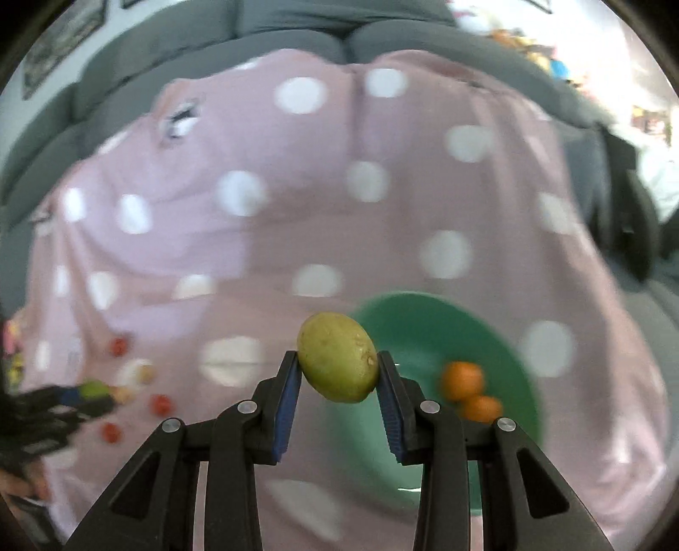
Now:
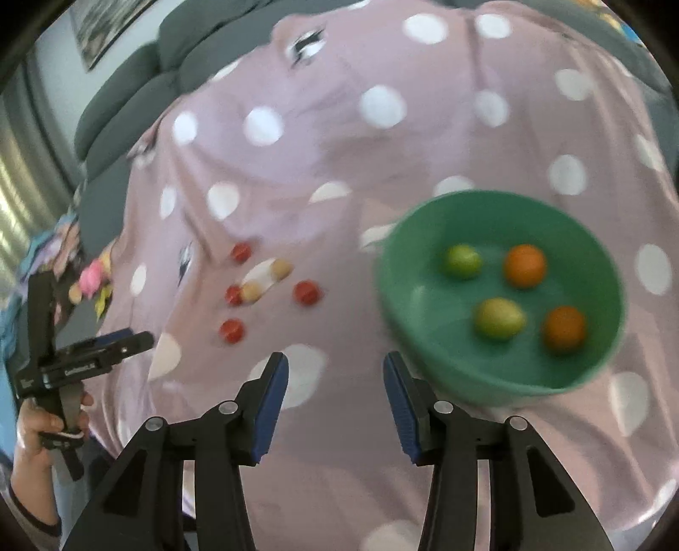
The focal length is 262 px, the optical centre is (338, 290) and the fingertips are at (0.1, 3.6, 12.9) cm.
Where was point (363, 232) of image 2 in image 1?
[208, 349]
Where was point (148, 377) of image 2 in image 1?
[58, 468]
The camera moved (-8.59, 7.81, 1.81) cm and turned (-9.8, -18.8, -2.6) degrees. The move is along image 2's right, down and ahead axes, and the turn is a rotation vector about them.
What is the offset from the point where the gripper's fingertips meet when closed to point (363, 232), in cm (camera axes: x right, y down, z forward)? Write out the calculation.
Match in image 1: (208, 349)
Lens distortion: too large to triangulate
Depth ≈ 29.4 cm
Right of the camera = (x - centre x) · depth / focal length = (363 - 338) · 29.4 / 262 = 2.8 cm
Down from the camera = (y - centre y) · depth / focal length = (232 - 290) · 29.4 / 262 = -6.5 cm
Offset = (right, down, depth) - fingertips = (2.8, -6.5, 29.4) - (0.1, 3.6, 12.9) = (2.7, -10.1, 16.5) cm
Between the fingers? no
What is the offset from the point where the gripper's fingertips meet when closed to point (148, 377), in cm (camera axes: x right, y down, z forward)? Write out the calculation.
Match in image 1: (58, 468)
Lens distortion: too large to triangulate
Depth ≈ 24.4 cm
Right of the camera ≈ -23.0 cm
Down from the camera ≈ 10.6 cm
Offset = (right, down, depth) - fingertips = (-23.0, 10.6, 24.4) - (0.1, 3.6, 12.9) = (-23.1, 7.0, 11.5) cm
Between the fingers? no
